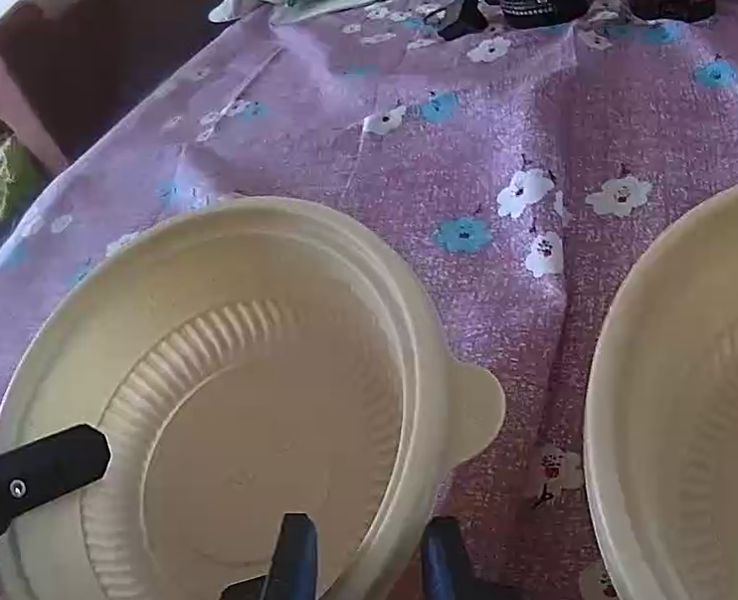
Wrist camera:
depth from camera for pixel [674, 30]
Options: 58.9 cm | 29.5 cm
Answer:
29.5 cm
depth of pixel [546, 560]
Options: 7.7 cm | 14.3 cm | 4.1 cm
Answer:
14.3 cm
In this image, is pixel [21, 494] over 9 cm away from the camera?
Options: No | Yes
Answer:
Yes
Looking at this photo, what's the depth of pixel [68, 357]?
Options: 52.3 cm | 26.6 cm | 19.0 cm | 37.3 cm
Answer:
19.0 cm
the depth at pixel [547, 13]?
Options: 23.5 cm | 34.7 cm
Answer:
34.7 cm
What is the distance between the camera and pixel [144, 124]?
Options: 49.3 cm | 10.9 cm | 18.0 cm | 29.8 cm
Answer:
49.3 cm
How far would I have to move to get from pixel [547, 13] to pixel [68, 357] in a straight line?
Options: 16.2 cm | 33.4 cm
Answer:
33.4 cm
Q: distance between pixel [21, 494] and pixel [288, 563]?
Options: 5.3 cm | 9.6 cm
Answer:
9.6 cm
